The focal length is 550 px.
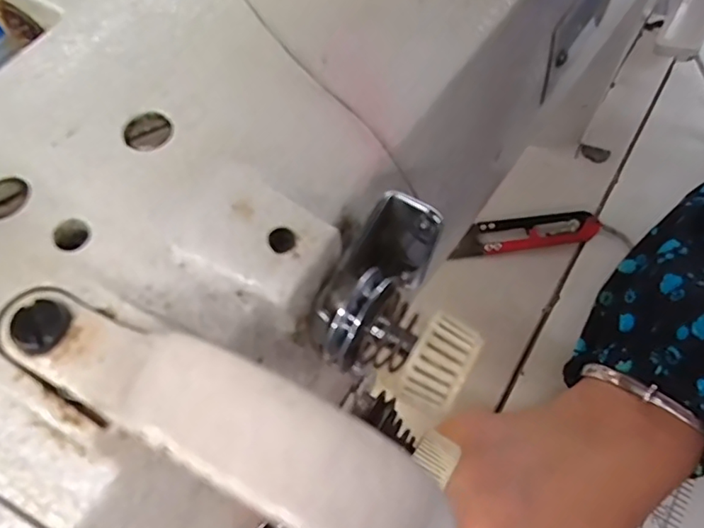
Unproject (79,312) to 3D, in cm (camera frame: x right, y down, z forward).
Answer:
(-3.6, 0.6, 7.3)

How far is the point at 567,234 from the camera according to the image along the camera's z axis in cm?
33.1

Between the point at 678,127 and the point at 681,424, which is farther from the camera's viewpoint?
the point at 678,127

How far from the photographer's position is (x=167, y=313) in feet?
0.26

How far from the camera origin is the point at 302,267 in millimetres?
79

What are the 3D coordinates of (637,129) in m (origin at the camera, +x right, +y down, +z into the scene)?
(0.189, -0.089, 0.366)

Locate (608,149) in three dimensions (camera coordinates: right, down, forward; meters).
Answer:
(0.167, -0.075, 0.360)

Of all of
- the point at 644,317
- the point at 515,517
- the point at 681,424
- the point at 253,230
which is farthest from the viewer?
the point at 644,317

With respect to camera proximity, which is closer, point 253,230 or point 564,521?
point 253,230

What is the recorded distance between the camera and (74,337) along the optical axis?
0.07 m

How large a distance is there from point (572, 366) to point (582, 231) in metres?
0.09

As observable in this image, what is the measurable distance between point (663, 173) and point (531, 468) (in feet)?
0.76

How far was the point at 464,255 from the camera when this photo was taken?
12.83 inches

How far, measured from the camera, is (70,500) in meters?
0.07

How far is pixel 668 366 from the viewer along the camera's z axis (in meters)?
0.24

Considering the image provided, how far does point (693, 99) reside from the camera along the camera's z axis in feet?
1.23

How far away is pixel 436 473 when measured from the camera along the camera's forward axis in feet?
0.50

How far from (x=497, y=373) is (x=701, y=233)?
0.12m

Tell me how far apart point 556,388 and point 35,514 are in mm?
256

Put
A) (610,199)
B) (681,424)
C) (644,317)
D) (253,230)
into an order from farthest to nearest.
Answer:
(610,199)
(644,317)
(681,424)
(253,230)

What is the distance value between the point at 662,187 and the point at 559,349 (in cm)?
13.1

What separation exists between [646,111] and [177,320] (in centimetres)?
38.4

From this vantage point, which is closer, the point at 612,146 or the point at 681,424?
the point at 681,424
